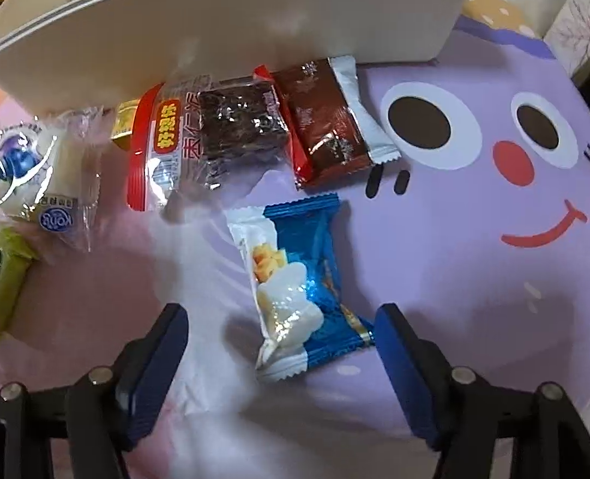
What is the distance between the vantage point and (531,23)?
22.6 cm

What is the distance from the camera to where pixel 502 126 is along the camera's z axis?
0.588 feet

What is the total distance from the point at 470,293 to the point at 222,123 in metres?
0.146

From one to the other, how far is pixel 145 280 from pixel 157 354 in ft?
0.237

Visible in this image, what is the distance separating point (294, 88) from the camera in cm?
17.1

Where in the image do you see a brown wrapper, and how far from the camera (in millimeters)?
(329,123), 153 millimeters

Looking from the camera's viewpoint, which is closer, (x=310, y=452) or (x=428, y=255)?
(x=310, y=452)

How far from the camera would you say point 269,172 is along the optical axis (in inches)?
6.59

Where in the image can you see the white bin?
[226, 9]

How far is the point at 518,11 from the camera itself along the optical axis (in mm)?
233

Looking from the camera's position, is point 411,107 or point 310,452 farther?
point 411,107

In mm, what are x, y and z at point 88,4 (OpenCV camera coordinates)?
(-94, -107, 102)

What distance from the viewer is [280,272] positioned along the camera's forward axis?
125 mm

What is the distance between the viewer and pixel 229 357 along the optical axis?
5.46 inches

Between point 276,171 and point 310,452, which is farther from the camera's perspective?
point 276,171

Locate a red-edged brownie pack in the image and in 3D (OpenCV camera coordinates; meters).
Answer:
(220, 129), at (-0.036, -0.053, 0.151)

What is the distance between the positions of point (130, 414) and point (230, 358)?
0.076m

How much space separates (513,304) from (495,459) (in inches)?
3.23

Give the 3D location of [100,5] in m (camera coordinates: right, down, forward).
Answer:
(-0.089, -0.107, 0.105)

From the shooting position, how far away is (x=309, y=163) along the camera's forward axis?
0.492ft
